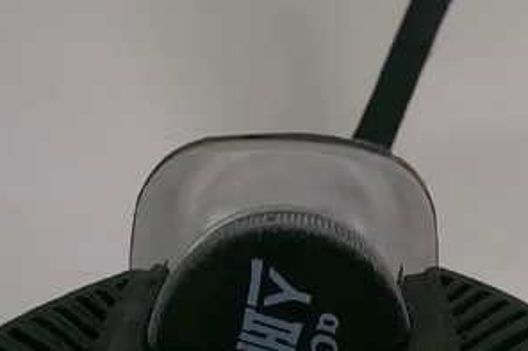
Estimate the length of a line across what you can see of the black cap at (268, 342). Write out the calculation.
Real span ≈ 3.7 cm
Edges: (150, 342), (405, 342)
Span in the image = 405 - 150 = 255 px
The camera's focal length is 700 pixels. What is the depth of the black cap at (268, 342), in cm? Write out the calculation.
Depth = focal length · real span / span in the image = 700 · 3.7 / 255 = 10.2 cm
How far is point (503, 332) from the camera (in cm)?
9.9
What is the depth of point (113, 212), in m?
0.32
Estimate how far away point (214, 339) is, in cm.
10.1
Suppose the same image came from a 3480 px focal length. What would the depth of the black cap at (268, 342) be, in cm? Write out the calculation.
Depth = focal length · real span / span in the image = 3480 · 3.7 / 255 = 50.5 cm
